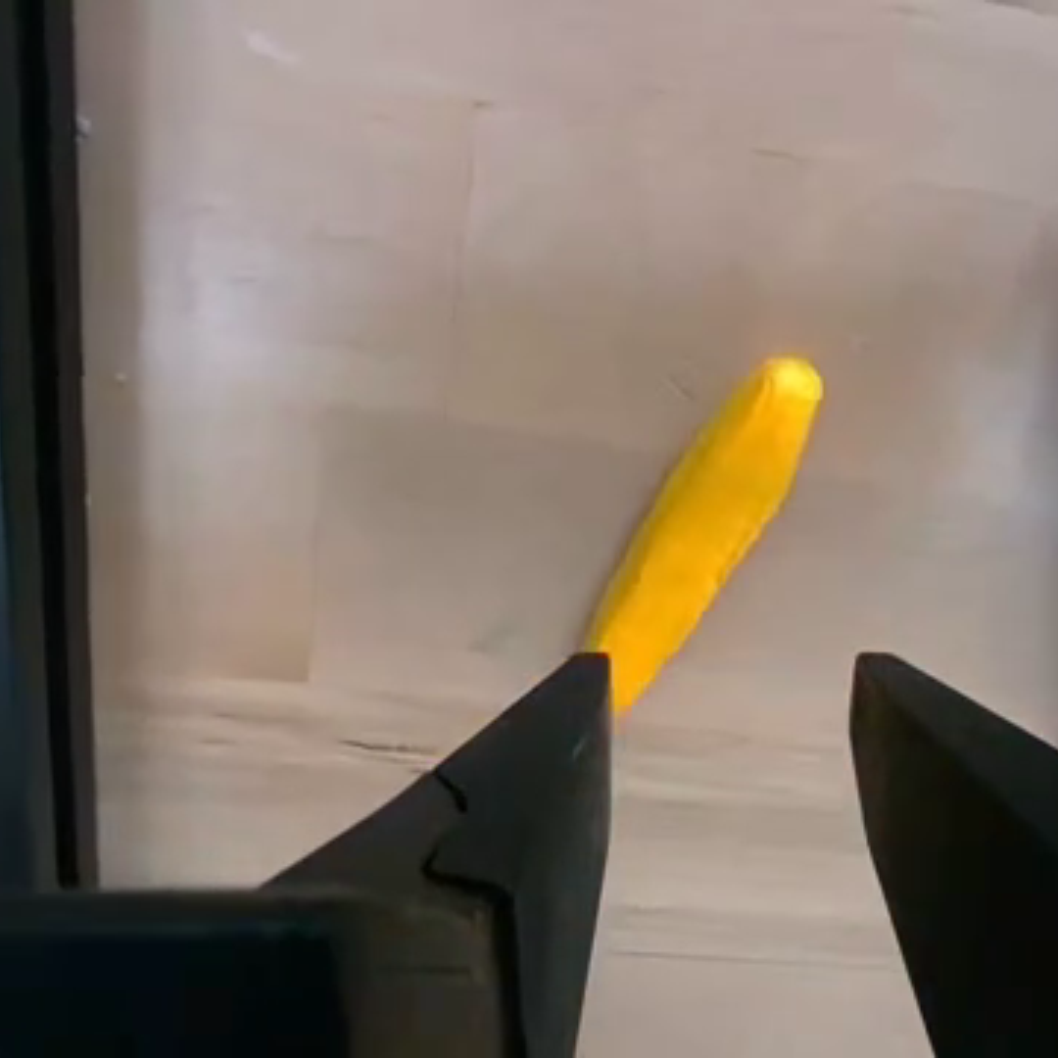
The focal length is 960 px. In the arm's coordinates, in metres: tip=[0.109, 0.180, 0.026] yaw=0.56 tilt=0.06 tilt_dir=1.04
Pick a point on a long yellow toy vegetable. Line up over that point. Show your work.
Long yellow toy vegetable: at (730, 480)
Spot straight below the gripper: (715, 588)
Gap right in the image ≈ 0.001 m
Gap up in the image ≈ 0.017 m
Image right, in the arm's axes = (cos(yaw), sin(yaw)) = (cos(0.56), sin(0.56)) = (0.847, 0.531)
Image up, in the arm's axes = (-sin(yaw), cos(yaw)) = (-0.531, 0.847)
Move = gap right × image right + gap up × image up = 0.001 × (0.847, 0.531) + 0.017 × (-0.531, 0.847) = (-0.008, 0.015) m
New position = tip + move = (0.109, 0.180) + (-0.008, 0.015) = (0.101, 0.195) m
Distance to move = √((-0.008)² + 0.015²) = 0.017 m
Lined up before moving (within 0.02 m)? 0.017 < 0.02, so yes
